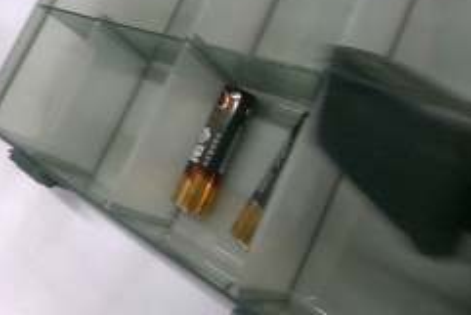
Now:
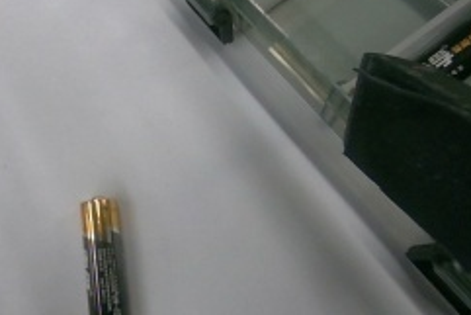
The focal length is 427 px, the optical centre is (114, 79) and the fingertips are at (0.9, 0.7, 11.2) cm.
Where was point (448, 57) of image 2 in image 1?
[207, 132]
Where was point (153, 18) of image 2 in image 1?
[36, 195]
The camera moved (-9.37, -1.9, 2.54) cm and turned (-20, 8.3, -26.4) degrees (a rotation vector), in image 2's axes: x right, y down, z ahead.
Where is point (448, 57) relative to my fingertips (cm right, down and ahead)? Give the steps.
Match in image 1: (207, 132)
Lens distortion: small
With the camera's turn undone = (207, 132) rotated by (20, -8.3, 26.4) degrees = (147, 8)
Shift in x = 147 − 448 = -301 px
Pixels from centre = 147 − 114 = 33 px
Depth = (focal length × move right − pixels from centre × move ahead) / shift = (427 × (-9.37) − 33 × 2.54) / (-301) = (-4000.99 − 83.82) / (-301) = -4084.81 / (-301) = 13.6 cm
Right of the camera ≈ 10.8 cm
Down from the camera ≈ -0.7 cm
From the fingertips = (right, down, depth) − fingertips = (10.8, -0.7, 13.6) − (0.9, 0.7, 11.2) = (9.9, -1.4, 2.4) cm
Would the fingertips close on that exact spot? no
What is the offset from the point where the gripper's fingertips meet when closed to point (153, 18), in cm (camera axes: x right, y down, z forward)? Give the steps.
Match in image 1: (36, 195)
Lens distortion: small
With the camera's turn undone = (36, 195) rotated by (20, -8.3, 26.4) degrees = (-38, -13)
Shift in x = -38 − 153 = -191 px
Pixels from centre = -38 − 114 = -152 px
Depth = (focal length × move right − pixels from centre × move ahead) / shift = (427 × (-9.37) − (-152) × 2.54) / (-191) = (-4000.99 − (-386.08)) / (-191) = -3614.91 / (-191) = 18.9 cm
Right of the camera = (x − centre x) × depth / focal length = (153 − 114) × 18.9 / 427 = 1.7 cm
Down from the camera = (y − centre y) × depth / focal length = (18 − 79) × 18.9 / 427 = -2.7 cm
From the fingertips = (right, down, depth) − fingertips = (1.7, -2.7, 18.9) − (0.9, 0.7, 11.2) = (0.8, -3.4, 7.7) cm
Would the fingertips close on that exact spot? no
